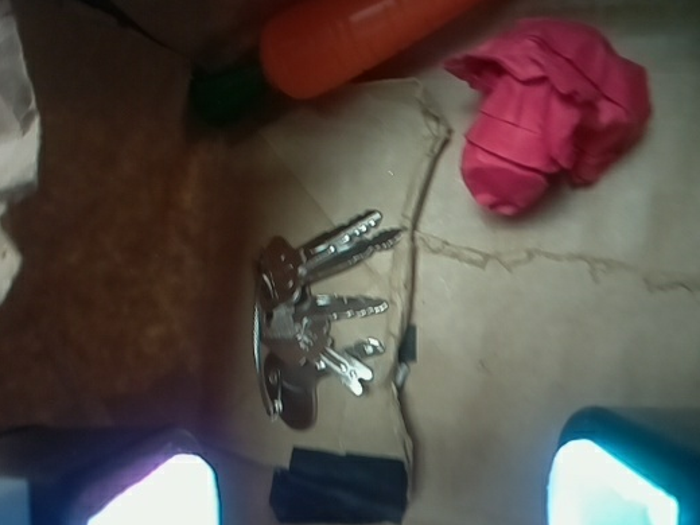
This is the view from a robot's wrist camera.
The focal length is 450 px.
1. Determine whether the red cloth at x=566, y=105 or the orange toy carrot at x=339, y=34 is closer to the camera.
The red cloth.
2. Would you mind estimating how wide the red cloth at x=566, y=105 is? Measure in centimeters.
Approximately 5.4 centimetres.
